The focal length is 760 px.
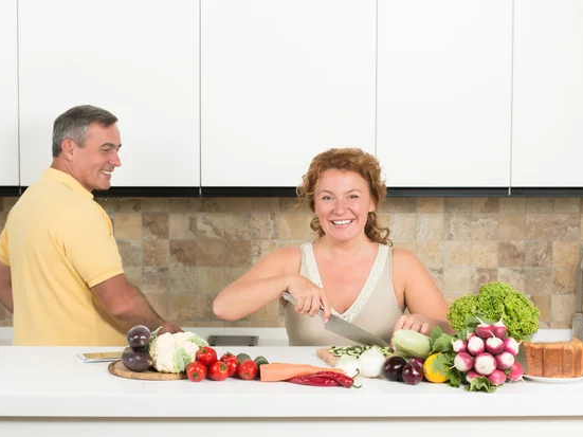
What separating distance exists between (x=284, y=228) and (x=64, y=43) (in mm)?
1116

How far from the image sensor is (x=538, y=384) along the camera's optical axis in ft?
4.99

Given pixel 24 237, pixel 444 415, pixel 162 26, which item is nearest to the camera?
pixel 444 415

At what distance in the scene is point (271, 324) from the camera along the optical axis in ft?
10.4

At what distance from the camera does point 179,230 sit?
3.17 meters

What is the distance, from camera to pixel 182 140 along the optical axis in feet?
8.97

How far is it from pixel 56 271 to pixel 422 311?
1056 mm

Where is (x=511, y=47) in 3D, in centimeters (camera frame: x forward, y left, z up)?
(272, -78, 61)

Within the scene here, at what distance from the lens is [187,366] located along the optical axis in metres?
1.53

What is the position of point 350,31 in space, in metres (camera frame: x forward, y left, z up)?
(2.71, -0.21, 0.67)

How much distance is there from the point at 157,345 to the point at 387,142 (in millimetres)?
1433

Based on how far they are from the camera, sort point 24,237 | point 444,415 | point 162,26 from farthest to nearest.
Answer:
1. point 162,26
2. point 24,237
3. point 444,415

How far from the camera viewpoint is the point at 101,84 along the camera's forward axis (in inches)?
107

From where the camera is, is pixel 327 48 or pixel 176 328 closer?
pixel 176 328

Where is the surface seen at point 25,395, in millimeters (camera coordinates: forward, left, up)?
(1420, 493, -328)

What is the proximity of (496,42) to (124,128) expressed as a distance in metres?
1.36

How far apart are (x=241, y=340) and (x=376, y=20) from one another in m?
1.33

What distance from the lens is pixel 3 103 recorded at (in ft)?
8.95

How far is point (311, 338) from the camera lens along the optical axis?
7.13 ft

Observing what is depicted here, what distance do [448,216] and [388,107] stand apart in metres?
0.66

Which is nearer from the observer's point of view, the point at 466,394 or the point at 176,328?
the point at 466,394

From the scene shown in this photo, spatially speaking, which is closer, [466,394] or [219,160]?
[466,394]

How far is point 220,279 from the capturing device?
3174mm
